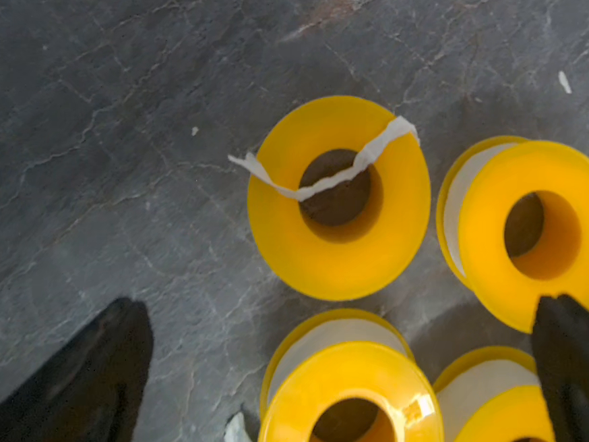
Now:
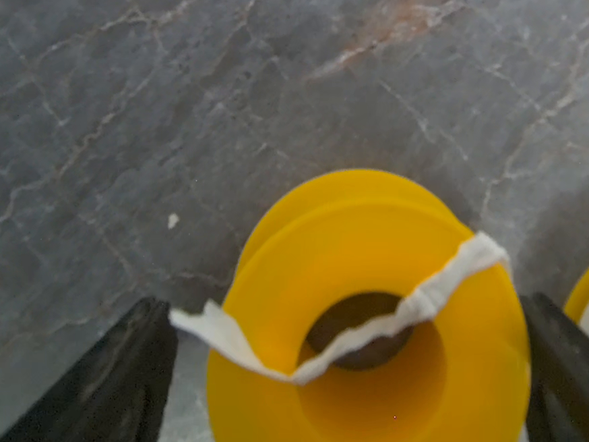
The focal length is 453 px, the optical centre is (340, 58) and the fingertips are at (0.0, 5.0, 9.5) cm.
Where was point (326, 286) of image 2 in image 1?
[313, 145]
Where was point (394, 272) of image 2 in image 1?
[352, 138]
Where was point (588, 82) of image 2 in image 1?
[453, 44]
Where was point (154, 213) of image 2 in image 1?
[183, 126]
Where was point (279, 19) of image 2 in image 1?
[261, 6]
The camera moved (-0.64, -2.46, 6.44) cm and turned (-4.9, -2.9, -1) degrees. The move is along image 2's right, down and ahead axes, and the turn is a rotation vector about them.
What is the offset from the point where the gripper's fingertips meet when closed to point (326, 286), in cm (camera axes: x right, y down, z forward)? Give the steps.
Match in image 1: (313, 145)
Lens distortion: small
Without the rotation = (313, 145) rotated by (4.9, 2.9, 1) degrees = (335, 105)
Disparity in y = 105 - 286 = -181 px
Pixels from centre = 105 - 58 = 47 px
Depth = (focal length * move down - pixels from centre * move ahead) / disparity = (453 * (-2.46) - 47 * 6.44) / (-181) = (-1114.38 - 302.68) / (-181) = -1417.06 / (-181) = 7.8 cm
Right of the camera ~ -0.2 cm
Down from the camera ~ 3.7 cm
From the fingertips = (right, down, depth) - fingertips = (-0.2, 3.7, 7.8) - (0.0, 5.0, 9.5) = (-0.2, -1.3, -1.7) cm
Would closing now pinch that exact spot? no
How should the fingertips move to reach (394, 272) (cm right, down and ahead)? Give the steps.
Match in image 1: (352, 138)
Lens distortion: small
Without the rotation = (352, 138) rotated by (4.9, 2.9, 1) degrees = (374, 99)
Disparity in y = 99 - 272 = -173 px
Pixels from centre = 99 - 58 = 41 px
Depth = (focal length * move down - pixels from centre * move ahead) / disparity = (453 * (-2.46) - 41 * 6.44) / (-173) = (-1114.38 - 264.04) / (-173) = -1378.42 / (-173) = 8.0 cm
Right of the camera ~ 1.0 cm
Down from the camera ~ 3.5 cm
From the fingertips = (right, down, depth) - fingertips = (1.0, 3.5, 8.0) - (0.0, 5.0, 9.5) = (1.0, -1.5, -1.5) cm
Would closing now pinch that exact spot? no
